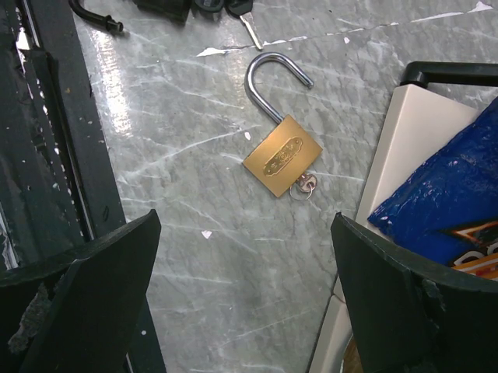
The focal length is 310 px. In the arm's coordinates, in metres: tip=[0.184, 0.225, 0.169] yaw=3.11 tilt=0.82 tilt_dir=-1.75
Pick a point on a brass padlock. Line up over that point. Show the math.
Brass padlock: at (288, 151)
Going straight down, the gripper lands at: (226, 193)
Gap right in the picture ≈ 0.059 m
Gap up in the picture ≈ 0.041 m
Picture right, in the arm's axes = (cos(yaw), sin(yaw)) = (cos(3.11), sin(3.11)) = (-1.000, 0.032)
Picture up, in the arm's axes = (-sin(yaw), cos(yaw)) = (-0.032, -1.000)
Move = gap right × picture right + gap up × picture up = 0.059 × (-1.000, 0.032) + 0.041 × (-0.032, -1.000) = (-0.060, -0.039) m
Goal = tip + move = (0.184, 0.225) + (-0.060, -0.039) = (0.124, 0.186) m
Length of the move = √((-0.060)² + (-0.039)²) = 0.072 m
Already lined up (within 0.02 m)? 0.072 ≥ 0.02, so no
